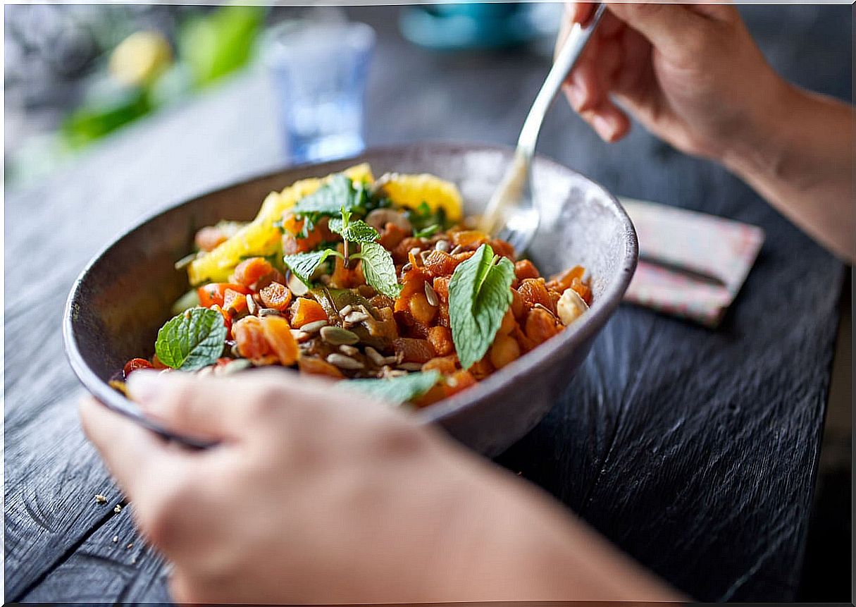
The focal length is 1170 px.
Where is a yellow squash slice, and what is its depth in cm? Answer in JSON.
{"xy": [261, 230], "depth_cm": 46.9}
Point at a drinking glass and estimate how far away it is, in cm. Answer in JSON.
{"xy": [319, 84], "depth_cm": 72.1}
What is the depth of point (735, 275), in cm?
53.9
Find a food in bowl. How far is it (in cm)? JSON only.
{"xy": [363, 291], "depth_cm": 44.5}
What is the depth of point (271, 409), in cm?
33.9
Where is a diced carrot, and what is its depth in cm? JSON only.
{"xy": [218, 292], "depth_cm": 45.2}
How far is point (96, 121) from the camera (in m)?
0.86
